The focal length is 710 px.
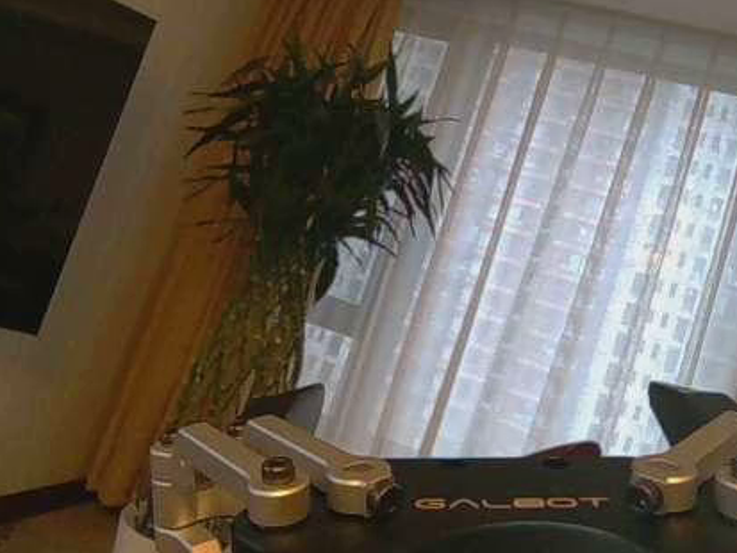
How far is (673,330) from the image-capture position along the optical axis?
2316mm

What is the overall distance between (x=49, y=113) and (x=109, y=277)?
2.575ft

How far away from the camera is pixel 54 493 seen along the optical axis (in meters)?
2.681

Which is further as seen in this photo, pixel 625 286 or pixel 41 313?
pixel 625 286

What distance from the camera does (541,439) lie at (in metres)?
2.392

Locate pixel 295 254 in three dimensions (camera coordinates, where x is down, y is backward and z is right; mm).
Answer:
(-63, -1975, -197)

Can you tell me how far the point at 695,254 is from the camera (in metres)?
2.321

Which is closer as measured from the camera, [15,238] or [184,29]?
[15,238]

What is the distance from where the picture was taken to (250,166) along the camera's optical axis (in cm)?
193.1

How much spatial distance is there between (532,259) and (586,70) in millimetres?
742

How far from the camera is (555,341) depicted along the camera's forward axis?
243.8 centimetres

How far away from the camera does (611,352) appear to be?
237.4 cm

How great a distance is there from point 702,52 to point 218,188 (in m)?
1.829

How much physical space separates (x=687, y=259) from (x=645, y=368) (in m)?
0.406

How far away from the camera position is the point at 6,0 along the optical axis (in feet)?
5.947

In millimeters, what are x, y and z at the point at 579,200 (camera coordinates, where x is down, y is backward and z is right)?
(-274, -2470, 762)

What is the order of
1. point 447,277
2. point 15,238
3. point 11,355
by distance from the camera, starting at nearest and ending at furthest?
point 15,238
point 11,355
point 447,277

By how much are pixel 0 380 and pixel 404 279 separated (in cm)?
133.7

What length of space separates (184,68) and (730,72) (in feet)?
6.398

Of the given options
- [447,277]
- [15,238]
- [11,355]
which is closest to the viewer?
[15,238]

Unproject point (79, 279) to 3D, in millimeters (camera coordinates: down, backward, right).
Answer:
(5, -2455, -949)

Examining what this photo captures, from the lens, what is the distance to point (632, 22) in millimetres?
2476

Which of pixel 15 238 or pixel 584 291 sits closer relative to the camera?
pixel 15 238
